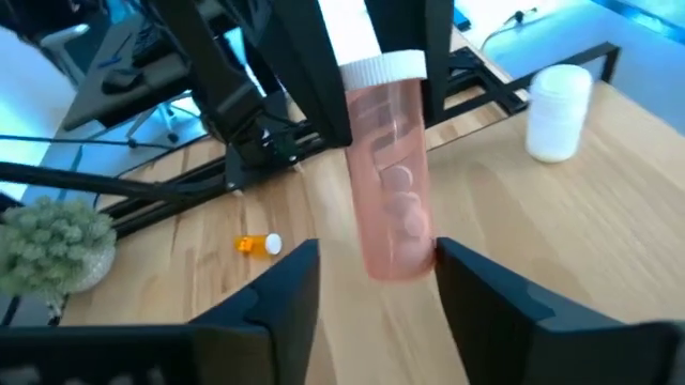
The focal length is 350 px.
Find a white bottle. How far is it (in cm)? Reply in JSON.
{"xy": [562, 83], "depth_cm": 20.8}
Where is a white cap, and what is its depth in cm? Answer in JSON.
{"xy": [398, 65], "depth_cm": 9.1}
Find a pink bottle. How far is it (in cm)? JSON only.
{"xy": [381, 78], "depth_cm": 9.2}
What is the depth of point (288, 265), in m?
0.083
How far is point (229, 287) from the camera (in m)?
0.453
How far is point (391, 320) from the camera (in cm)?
36.3
